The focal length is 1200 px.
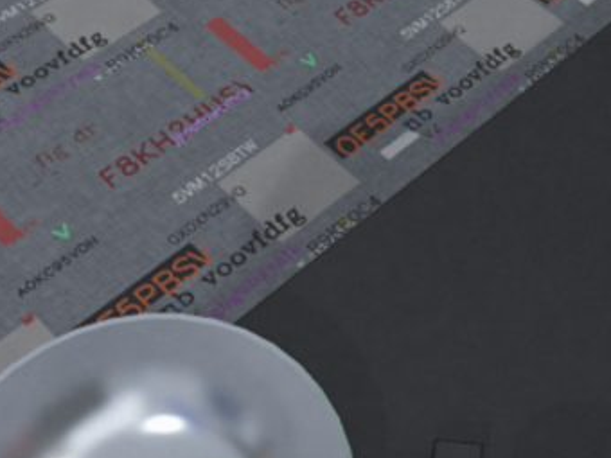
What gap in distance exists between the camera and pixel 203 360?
60.3 centimetres

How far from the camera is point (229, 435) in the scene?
0.607 meters

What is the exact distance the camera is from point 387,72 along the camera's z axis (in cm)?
156.7

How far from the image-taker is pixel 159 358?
60.5cm

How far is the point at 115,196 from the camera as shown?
1.475m

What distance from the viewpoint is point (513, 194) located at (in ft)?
2.274

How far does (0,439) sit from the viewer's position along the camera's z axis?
0.586 m
